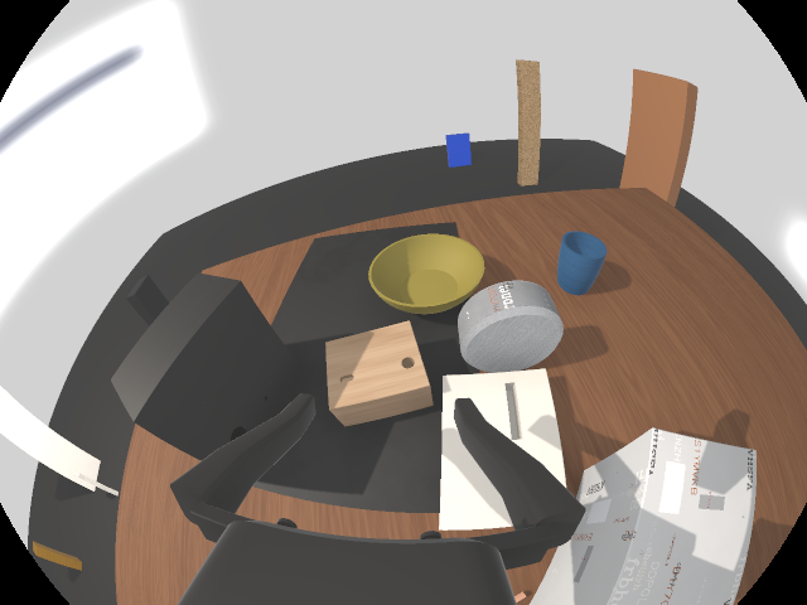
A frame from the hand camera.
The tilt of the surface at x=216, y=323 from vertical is 0 degrees.
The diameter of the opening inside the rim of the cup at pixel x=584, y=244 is 2 inches.
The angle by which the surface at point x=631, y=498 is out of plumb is 0 degrees.
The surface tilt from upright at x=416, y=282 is 90 degrees.
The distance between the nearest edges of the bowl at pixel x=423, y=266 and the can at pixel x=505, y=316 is 1 inch.
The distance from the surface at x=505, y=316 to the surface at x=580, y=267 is 6 inches.
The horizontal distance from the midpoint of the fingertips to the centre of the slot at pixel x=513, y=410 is 3 inches.
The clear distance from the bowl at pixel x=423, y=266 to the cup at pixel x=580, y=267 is 4 inches.
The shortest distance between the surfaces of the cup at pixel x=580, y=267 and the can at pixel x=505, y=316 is 3 inches.
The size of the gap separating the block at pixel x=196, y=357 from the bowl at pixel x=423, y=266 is 4 inches.
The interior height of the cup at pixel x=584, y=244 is 2 inches.
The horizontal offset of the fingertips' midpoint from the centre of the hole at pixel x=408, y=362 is 2 inches.
